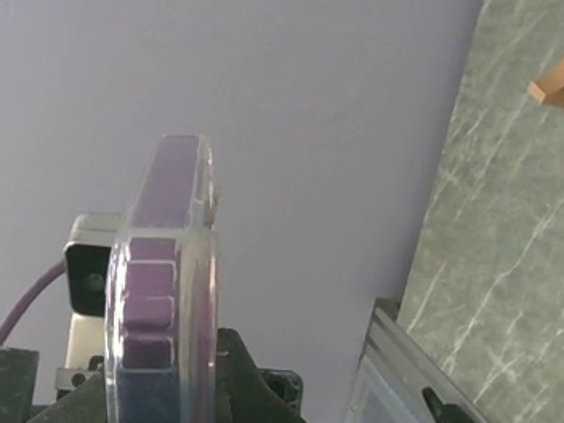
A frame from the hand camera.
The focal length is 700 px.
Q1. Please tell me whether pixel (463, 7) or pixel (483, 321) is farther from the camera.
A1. Pixel (463, 7)

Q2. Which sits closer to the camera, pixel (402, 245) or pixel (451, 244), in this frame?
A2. Pixel (451, 244)

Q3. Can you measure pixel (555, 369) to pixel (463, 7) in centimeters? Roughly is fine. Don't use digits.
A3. Forty centimetres

